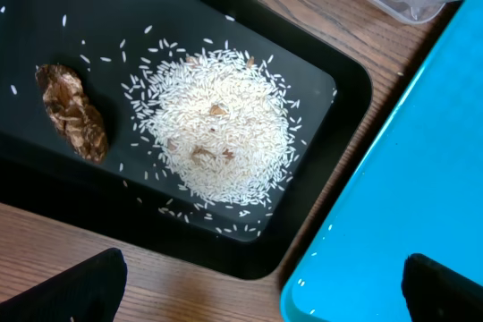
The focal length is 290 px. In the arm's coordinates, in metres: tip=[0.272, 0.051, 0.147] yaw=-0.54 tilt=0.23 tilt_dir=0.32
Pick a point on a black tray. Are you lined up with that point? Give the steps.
Black tray: at (32, 161)
Spot straight below the gripper: (236, 153)
Offset right in the image ≈ -0.154 m
Offset up in the image ≈ -0.002 m
Image right, in the arm's axes = (cos(yaw), sin(yaw)) = (cos(-0.54), sin(-0.54)) = (0.858, -0.514)
Image up, in the arm's axes = (-sin(yaw), cos(yaw)) = (0.514, 0.858)
Move = offset right × image right + offset up × image up = -0.154 × (0.858, -0.514) + (-0.002) × (0.514, 0.858) = (-0.133, 0.077) m
Target = tip + move = (0.272, 0.051) + (-0.133, 0.077) = (0.139, 0.128) m
Length of the move = √((-0.133)² + 0.077²) = 0.154 m
Lined up (within 0.02 m)? 0.154 ≥ 0.02, so no
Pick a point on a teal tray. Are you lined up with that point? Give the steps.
Teal tray: at (444, 161)
Spot straight below the gripper: (236, 153)
Offset right in the image ≈ 0.195 m
Offset up in the image ≈ -0.015 m
Image right, in the arm's axes = (cos(yaw), sin(yaw)) = (cos(-0.54), sin(-0.54)) = (0.858, -0.514)
Image up, in the arm's axes = (-sin(yaw), cos(yaw)) = (0.514, 0.858)
Move = offset right × image right + offset up × image up = 0.195 × (0.858, -0.514) + (-0.015) × (0.514, 0.858) = (0.160, -0.113) m
Target = tip + move = (0.272, 0.051) + (0.160, -0.113) = (0.432, -0.062) m
Length of the move = √(0.160² + (-0.113)²) = 0.196 m
Lined up (within 0.02 m)? 0.196 ≥ 0.02, so no
